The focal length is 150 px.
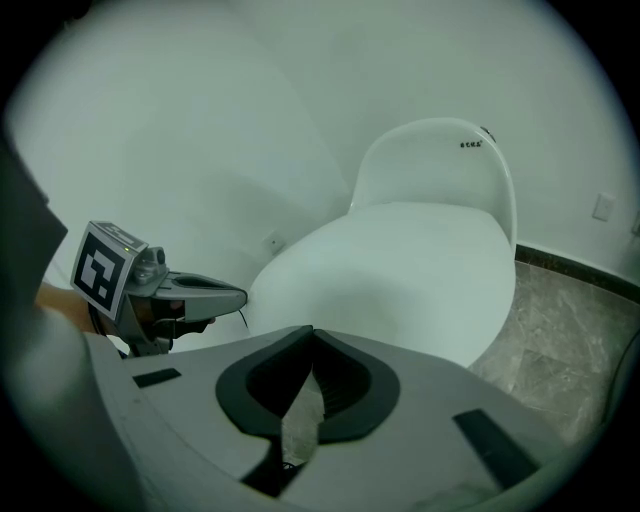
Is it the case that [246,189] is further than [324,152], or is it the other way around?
[324,152]

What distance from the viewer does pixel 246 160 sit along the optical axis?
0.529 metres

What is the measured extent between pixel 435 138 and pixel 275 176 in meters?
0.605

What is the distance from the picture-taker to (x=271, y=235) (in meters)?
0.681

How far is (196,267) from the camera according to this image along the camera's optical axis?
51.4 cm

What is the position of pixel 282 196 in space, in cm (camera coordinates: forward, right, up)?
(66.7, -17.0, 27.0)

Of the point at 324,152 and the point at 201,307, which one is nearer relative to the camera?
the point at 201,307

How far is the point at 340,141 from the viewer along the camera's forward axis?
26.35 inches

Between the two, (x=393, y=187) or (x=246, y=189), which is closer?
(x=393, y=187)

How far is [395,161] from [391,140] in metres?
0.052

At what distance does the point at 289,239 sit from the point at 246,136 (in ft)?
1.651

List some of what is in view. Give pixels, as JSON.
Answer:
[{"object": "lid", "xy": [401, 264]}]

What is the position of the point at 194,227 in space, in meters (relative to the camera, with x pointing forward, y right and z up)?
(0.480, -0.478, 0.104)

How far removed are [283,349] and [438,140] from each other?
0.413m

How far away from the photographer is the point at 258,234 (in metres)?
0.644

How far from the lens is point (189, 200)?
0.444m

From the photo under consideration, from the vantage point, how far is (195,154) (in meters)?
0.404

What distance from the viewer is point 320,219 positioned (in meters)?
0.821
